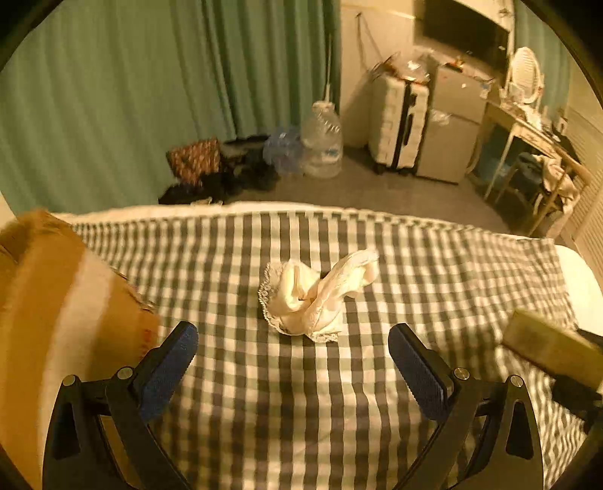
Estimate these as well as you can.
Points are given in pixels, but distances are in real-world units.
The point at (364, 413) lies at a distance from the point at (214, 190) of about forty-eight inches.
Measured from the camera, the checked cover located at (302, 415) is six inches away.
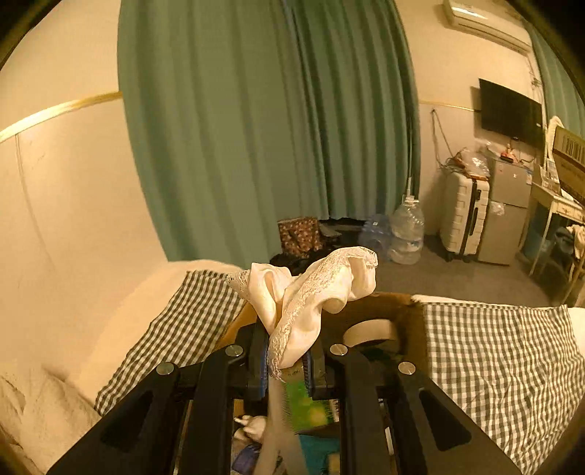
The white suitcase located at (463, 216) lies at a distance from the tape roll located at (369, 331) of about fifty-eight inches.
Measured from the camera, the open cardboard box located at (410, 322) is nine inches away.
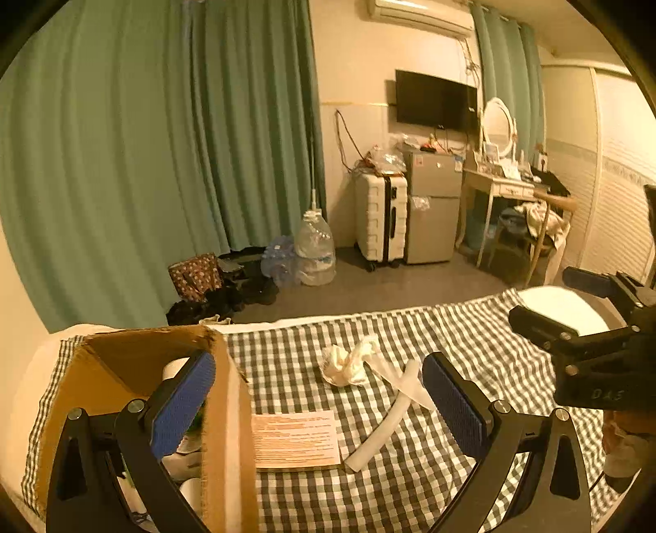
The cardboard box located at (123, 356) lies at a distance from the point at (507, 278) of about eighty-two inches.
Measured from the camera, the cardboard box located at (123, 356) is ten inches away.
